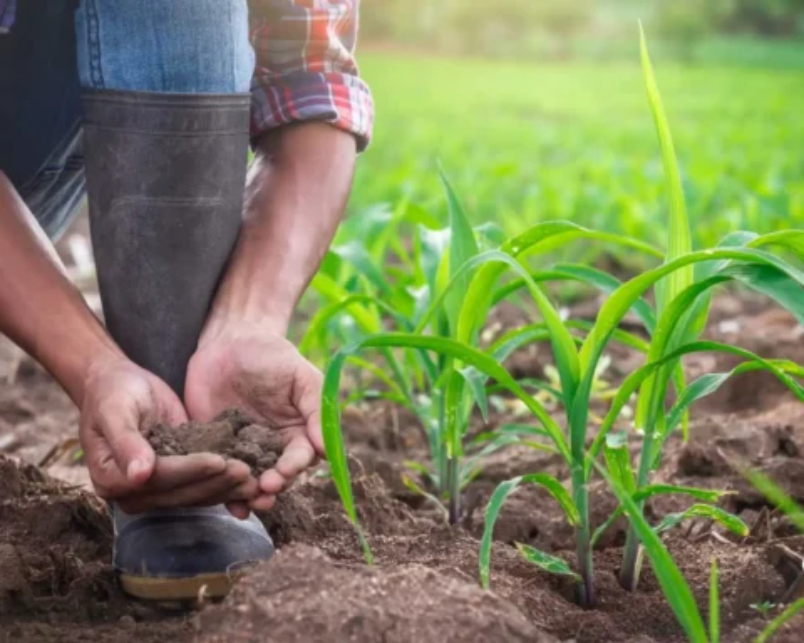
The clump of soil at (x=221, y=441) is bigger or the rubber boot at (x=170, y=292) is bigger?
The rubber boot.
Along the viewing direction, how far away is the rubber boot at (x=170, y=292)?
Around 1.46 meters.
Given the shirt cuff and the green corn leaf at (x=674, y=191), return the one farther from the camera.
The shirt cuff.
